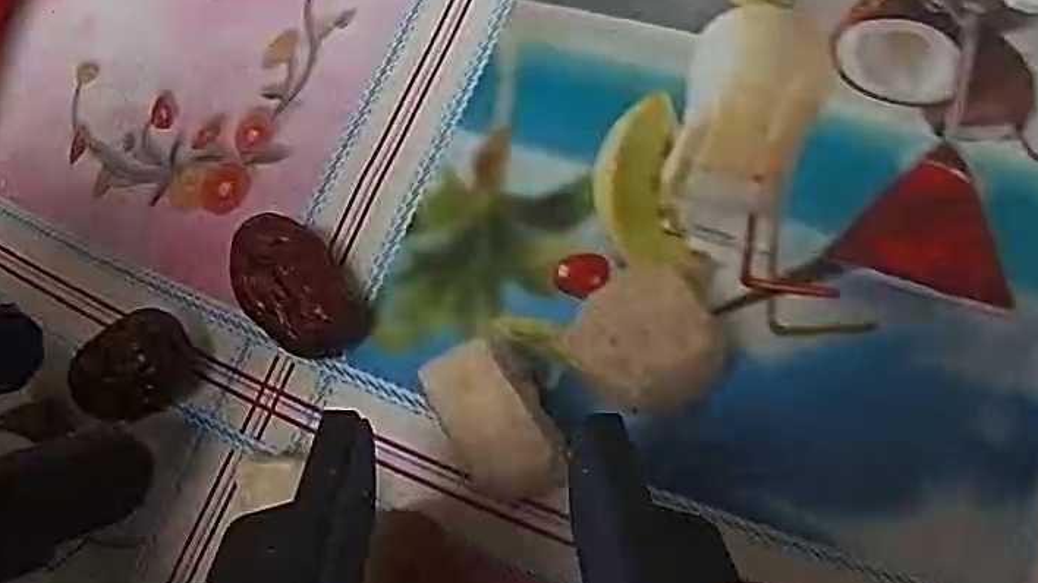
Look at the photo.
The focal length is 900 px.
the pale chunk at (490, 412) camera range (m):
0.129
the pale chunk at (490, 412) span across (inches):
0.6
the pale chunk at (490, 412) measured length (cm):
2.6
